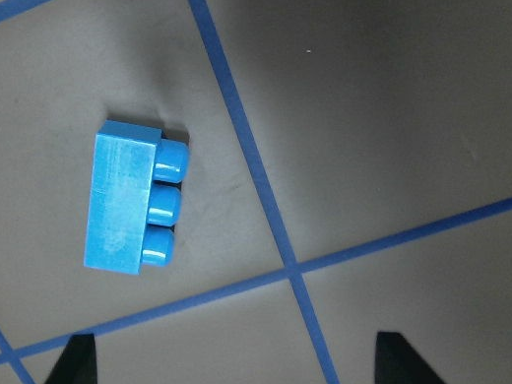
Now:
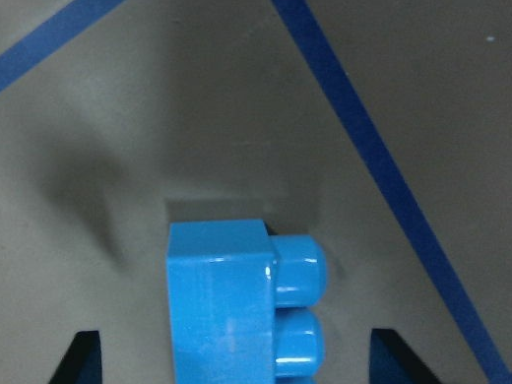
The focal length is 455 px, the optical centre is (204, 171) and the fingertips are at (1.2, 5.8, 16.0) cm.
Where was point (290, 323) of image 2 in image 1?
[162, 192]
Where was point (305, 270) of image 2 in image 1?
[175, 159]
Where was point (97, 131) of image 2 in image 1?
[72, 52]
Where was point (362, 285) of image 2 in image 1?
[215, 185]
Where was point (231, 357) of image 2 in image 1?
[123, 201]
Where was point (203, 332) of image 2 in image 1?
[109, 181]
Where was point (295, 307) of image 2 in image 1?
[166, 182]
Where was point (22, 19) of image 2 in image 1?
out of view
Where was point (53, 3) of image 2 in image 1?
out of view
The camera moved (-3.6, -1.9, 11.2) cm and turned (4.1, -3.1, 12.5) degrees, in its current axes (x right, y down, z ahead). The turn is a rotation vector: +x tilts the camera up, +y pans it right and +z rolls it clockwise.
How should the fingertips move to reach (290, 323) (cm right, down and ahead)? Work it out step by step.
In image 1: (162, 192)
Lens distortion: small
Corrected for the turn = (162, 192) rotated by (-4.1, 3.1, -12.5) degrees = (195, 230)
Disparity in x = 195 − 290 = -95 px
Pixels from centre = 195 − 204 = -9 px
Depth = (focal length × move right − pixels from centre × move ahead) / disparity = (455 × (-3.6) − (-9) × 11.2) / (-95) = (-1638 − (-100.8)) / (-95) = -1537.2 / (-95) = 16.2 cm
Right of the camera = (x − centre x) × depth / focal length = (290 − 204) × 16.2 / 455 = 3.1 cm
Down from the camera = (y − centre y) × depth / focal length = (323 − 171) × 16.2 / 455 = 5.4 cm
From the fingertips = (right, down, depth) − fingertips = (3.1, 5.4, 16.2) − (1.2, 5.8, 16.0) = (1.9, -0.4, 0.2) cm
Between the fingers? yes
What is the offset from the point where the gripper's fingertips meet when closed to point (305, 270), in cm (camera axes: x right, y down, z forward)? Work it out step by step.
In image 1: (175, 159)
Lens distortion: small
Corrected for the turn = (175, 159) rotated by (-4.1, 3.1, -12.5) degrees = (201, 195)
Disparity in x = 201 − 305 = -104 px
Pixels from centre = 201 − 204 = -3 px
Depth = (focal length × move right − pixels from centre × move ahead) / disparity = (455 × (-3.6) − (-3) × 11.2) / (-104) = (-1638 − (-33.6)) / (-104) = -1604.4 / (-104) = 15.4 cm
Right of the camera = (x − centre x) × depth / focal length = (305 − 204) × 15.4 / 455 = 3.4 cm
Down from the camera = (y − centre y) × depth / focal length = (270 − 171) × 15.4 / 455 = 3.4 cm
From the fingertips = (right, down, depth) − fingertips = (3.4, 3.4, 15.4) − (1.2, 5.8, 16.0) = (2.2, -2.4, -0.6) cm
Between the fingers? no
